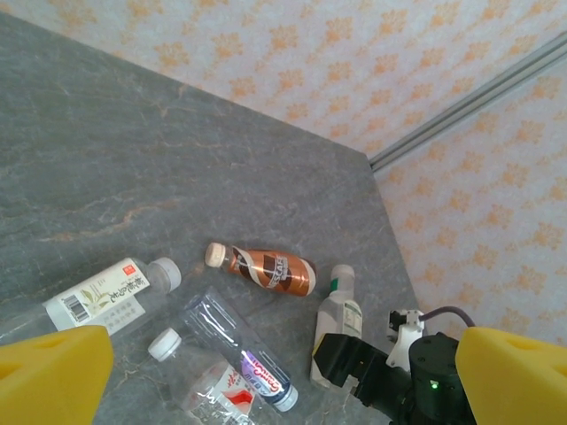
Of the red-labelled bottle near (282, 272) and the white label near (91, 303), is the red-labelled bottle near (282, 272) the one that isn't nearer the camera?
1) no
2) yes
2
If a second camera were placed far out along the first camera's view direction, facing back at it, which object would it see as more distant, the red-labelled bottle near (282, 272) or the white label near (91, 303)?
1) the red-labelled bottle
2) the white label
2
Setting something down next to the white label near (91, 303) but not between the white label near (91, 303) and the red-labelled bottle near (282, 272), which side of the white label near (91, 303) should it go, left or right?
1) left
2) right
1
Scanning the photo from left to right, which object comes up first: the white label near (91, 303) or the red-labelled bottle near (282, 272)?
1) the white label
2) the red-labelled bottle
1
